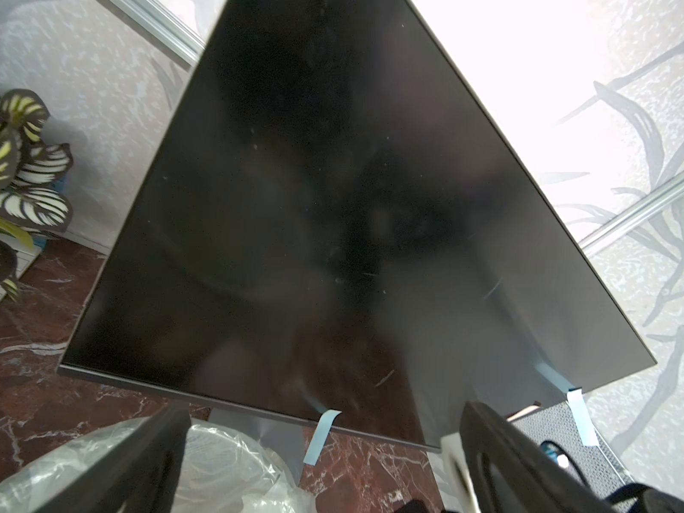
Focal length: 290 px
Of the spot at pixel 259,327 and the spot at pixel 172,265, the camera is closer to the spot at pixel 172,265.
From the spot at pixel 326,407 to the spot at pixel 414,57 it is 14.1 inches.
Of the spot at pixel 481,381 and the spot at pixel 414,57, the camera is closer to the spot at pixel 414,57.
